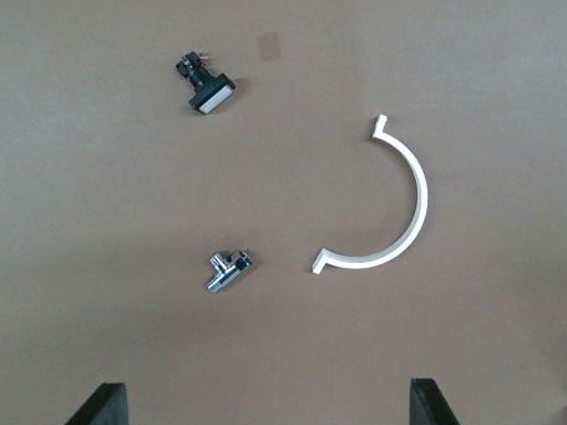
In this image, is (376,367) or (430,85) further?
(376,367)

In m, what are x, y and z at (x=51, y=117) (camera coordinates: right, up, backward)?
(-0.269, 0.110, -0.568)

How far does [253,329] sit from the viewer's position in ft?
1.933

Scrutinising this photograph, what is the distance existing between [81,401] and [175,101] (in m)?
0.393

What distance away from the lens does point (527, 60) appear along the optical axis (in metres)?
0.523

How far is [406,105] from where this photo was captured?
53.9 cm

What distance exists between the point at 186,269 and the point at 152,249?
47 mm

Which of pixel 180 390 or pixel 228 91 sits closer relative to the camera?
pixel 228 91

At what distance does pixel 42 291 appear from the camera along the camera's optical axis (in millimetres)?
600

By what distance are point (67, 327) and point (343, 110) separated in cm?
42.6

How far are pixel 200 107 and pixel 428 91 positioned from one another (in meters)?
0.255

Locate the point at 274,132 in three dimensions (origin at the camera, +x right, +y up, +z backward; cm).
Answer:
(-1.0, 9.1, -55.4)

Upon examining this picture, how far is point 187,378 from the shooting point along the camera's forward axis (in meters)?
0.604

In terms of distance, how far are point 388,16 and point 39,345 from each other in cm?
57.4

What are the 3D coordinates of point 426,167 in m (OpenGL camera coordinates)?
(0.164, 0.051, -0.547)

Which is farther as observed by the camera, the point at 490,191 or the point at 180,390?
the point at 180,390

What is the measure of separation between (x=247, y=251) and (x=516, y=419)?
392 millimetres

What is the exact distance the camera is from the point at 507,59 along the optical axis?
524 mm

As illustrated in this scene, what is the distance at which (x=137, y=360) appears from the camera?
1.984ft

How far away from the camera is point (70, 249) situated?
1.936 feet

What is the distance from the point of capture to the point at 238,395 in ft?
1.978
